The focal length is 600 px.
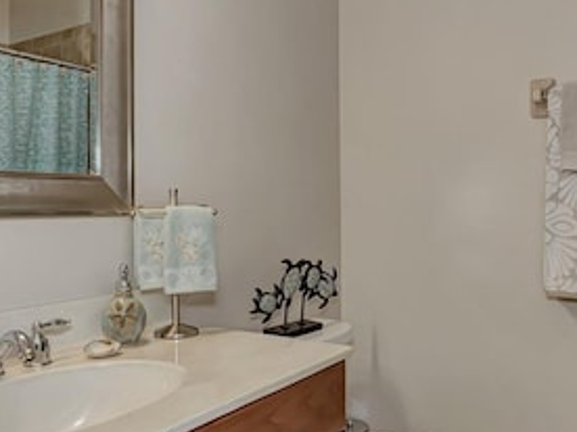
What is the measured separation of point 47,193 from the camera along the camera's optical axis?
4.16 ft

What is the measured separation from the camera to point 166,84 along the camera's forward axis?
1555mm

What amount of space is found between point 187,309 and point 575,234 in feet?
3.78

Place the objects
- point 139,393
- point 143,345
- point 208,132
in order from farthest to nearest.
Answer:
1. point 208,132
2. point 143,345
3. point 139,393

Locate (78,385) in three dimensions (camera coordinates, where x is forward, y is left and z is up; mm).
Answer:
(1131, 393, -316)

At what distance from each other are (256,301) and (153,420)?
1.00 metres

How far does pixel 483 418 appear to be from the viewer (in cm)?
201

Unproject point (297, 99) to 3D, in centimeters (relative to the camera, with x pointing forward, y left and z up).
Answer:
(206, -3, 41)

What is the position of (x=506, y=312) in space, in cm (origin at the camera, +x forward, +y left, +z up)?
(196, -72, -31)

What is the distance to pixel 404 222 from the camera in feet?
7.10

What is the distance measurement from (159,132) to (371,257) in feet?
3.37

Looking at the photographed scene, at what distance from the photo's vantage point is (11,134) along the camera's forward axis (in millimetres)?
1228

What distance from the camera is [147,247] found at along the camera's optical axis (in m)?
1.41

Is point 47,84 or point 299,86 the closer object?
point 47,84

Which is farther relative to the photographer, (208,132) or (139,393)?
(208,132)

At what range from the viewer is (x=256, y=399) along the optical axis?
102 cm

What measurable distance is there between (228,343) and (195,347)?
0.08 m

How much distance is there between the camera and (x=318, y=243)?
2.16m

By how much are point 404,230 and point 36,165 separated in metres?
1.32

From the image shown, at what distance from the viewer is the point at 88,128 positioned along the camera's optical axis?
1360 mm

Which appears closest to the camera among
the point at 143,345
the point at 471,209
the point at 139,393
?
the point at 139,393

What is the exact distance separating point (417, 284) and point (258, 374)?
117cm

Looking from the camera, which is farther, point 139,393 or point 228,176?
point 228,176
